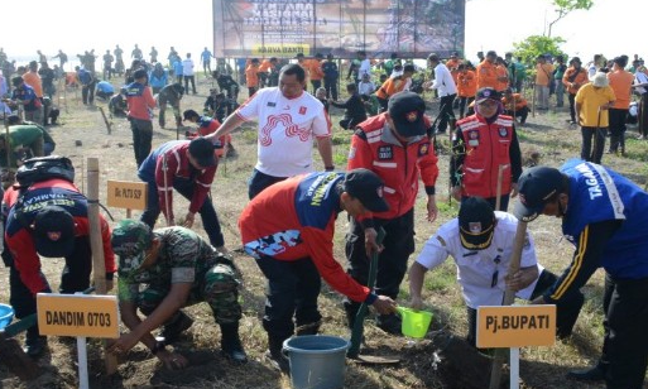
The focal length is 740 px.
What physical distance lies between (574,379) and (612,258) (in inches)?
44.2

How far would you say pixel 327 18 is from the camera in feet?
86.5

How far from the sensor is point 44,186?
4922 mm

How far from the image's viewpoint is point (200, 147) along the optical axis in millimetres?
6525

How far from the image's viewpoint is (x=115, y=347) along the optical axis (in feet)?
15.3

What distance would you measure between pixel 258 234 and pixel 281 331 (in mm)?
720

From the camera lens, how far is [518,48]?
2853 cm

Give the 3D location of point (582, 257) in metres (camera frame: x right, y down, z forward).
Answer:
(1.36, 0.33, 3.82)

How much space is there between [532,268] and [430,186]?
164 centimetres

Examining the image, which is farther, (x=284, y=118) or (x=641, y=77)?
(x=641, y=77)

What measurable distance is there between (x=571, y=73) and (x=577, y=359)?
1425cm

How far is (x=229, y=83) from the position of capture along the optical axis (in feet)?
66.1

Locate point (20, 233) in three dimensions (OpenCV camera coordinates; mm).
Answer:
(-1907, 242, 4718)

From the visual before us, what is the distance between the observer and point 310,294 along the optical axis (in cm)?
525

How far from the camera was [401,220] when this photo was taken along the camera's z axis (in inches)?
220

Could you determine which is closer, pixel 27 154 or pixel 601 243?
pixel 601 243

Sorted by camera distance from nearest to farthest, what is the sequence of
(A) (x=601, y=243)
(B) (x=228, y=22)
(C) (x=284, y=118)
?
(A) (x=601, y=243)
(C) (x=284, y=118)
(B) (x=228, y=22)

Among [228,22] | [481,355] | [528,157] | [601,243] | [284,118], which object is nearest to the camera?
[601,243]

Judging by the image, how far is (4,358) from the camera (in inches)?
177

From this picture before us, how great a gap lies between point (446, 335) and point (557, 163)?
32.1 ft

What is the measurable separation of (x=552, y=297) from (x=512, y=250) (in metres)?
0.60

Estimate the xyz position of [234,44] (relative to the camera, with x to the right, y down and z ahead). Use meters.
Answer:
(-3.25, -5.44, 26.78)

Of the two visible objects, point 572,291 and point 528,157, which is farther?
point 528,157
